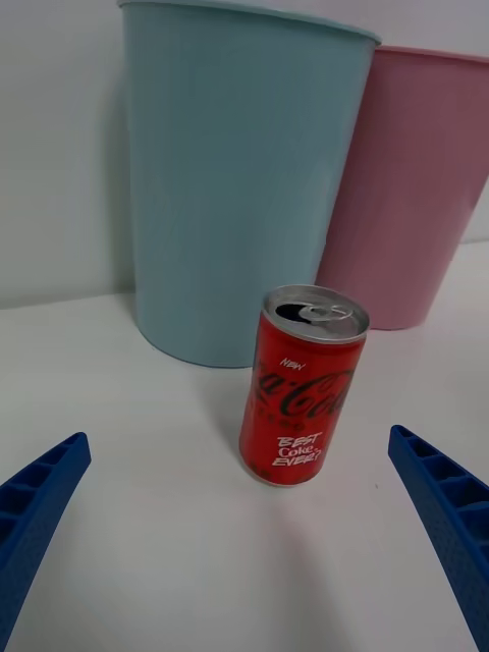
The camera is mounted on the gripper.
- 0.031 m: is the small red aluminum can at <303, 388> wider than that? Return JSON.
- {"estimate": true}
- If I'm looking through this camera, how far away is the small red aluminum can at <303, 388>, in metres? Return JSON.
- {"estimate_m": 0.185}
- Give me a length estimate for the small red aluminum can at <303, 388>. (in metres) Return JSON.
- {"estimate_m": 0.111}
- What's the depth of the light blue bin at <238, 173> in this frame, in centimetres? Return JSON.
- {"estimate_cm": 23.6}
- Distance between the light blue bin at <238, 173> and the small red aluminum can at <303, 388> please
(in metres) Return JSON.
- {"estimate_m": 0.133}
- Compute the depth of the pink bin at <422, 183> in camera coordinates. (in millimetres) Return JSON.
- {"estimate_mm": 314}
